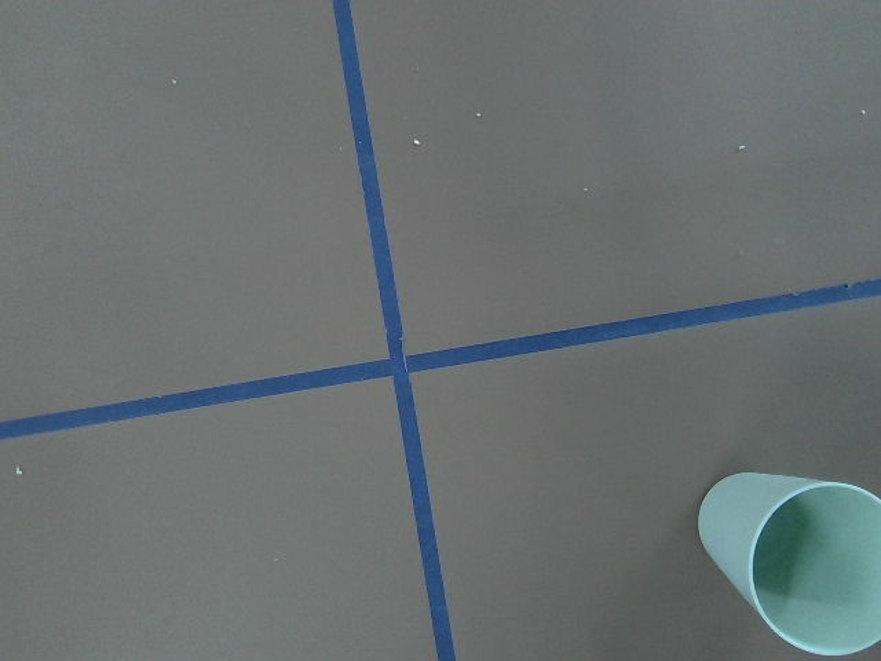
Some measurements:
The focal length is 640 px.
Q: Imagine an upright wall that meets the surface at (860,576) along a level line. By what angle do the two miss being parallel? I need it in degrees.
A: 7°
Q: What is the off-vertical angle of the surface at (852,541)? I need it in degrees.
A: 7°
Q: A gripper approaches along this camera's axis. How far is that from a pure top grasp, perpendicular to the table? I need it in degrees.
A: 2°
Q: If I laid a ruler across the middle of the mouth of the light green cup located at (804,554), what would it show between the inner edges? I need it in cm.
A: 6.6 cm
